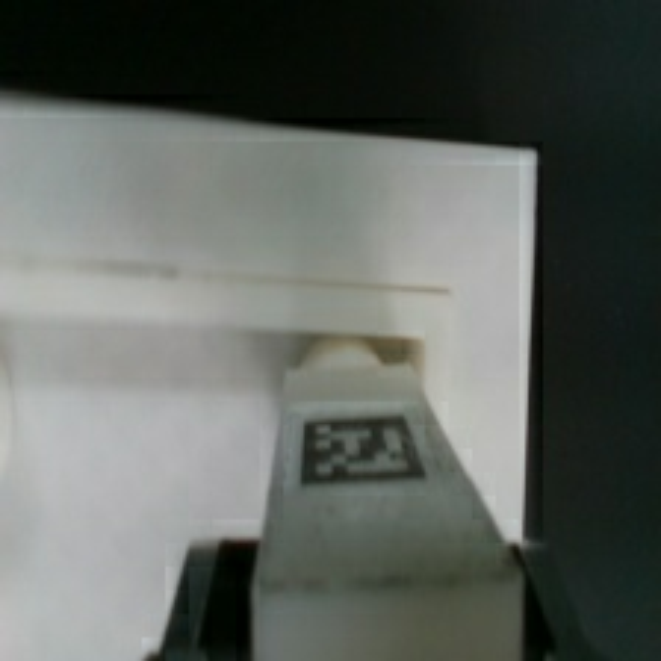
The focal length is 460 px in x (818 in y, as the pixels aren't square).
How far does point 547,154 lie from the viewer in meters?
0.143

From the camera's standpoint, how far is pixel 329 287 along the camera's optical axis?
0.114m

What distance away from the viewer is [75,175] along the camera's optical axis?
0.354ft

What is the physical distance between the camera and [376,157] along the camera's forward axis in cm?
11.2

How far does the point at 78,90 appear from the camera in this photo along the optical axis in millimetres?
131

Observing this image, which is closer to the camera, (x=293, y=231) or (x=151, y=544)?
(x=293, y=231)

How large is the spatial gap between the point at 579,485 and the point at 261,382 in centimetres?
10.4

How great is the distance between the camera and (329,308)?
0.114 m

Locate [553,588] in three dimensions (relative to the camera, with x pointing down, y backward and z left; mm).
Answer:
(24, -76, -35)

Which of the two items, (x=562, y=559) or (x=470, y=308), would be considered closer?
(x=470, y=308)

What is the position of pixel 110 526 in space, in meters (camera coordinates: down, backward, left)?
(0.034, -0.141, 0.068)

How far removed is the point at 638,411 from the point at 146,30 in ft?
0.540

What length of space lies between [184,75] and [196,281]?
0.033m

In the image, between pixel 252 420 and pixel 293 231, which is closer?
pixel 293 231

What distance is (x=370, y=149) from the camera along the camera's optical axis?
11.2cm

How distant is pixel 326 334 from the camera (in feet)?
0.384

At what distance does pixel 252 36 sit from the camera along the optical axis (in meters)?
0.134

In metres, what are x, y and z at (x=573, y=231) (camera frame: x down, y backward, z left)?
(-0.016, -0.145, -0.074)

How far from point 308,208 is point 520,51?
0.243ft

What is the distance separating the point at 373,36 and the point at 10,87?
10.3cm
